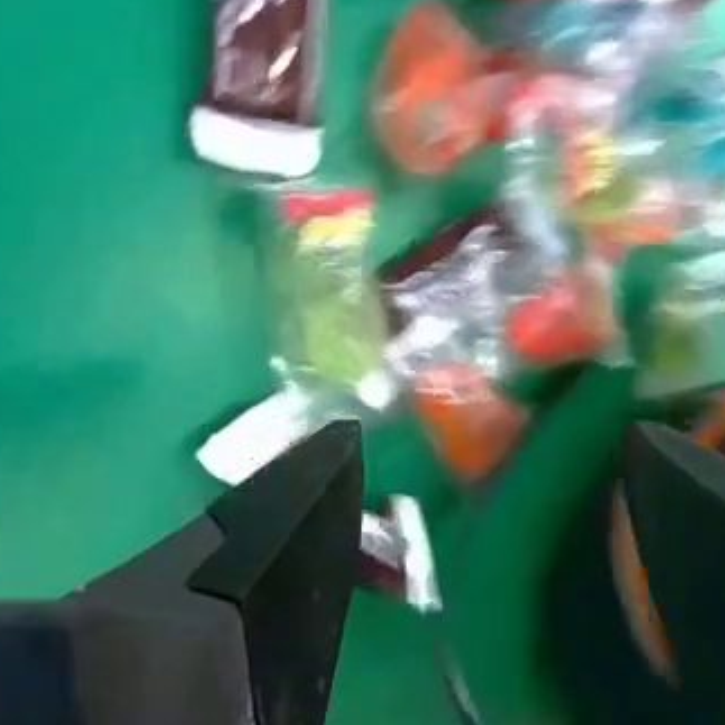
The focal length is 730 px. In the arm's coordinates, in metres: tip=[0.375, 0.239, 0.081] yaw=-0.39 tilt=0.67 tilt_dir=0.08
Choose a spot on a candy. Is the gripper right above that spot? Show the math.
Candy: at (546, 214)
Spot straight below the gripper: (281, 393)
Gap right in the image ≈ 0.073 m
Gap up in the image ≈ 0.046 m
Image right, in the arm's axes = (cos(yaw), sin(yaw)) = (cos(-0.39), sin(-0.39)) = (0.925, -0.380)
Image up, in the arm's axes = (-sin(yaw), cos(yaw)) = (0.380, 0.925)
Move = gap right · image right + gap up · image up = 0.073 · (0.925, -0.380) + 0.046 · (0.380, 0.925) = (0.085, 0.015) m
New position = tip + move = (0.375, 0.239) + (0.085, 0.015) = (0.460, 0.254) m
Length of the move = √(0.085² + 0.015²) = 0.086 m
Lined up (within 0.02 m)? 0.086 ≥ 0.02, so no
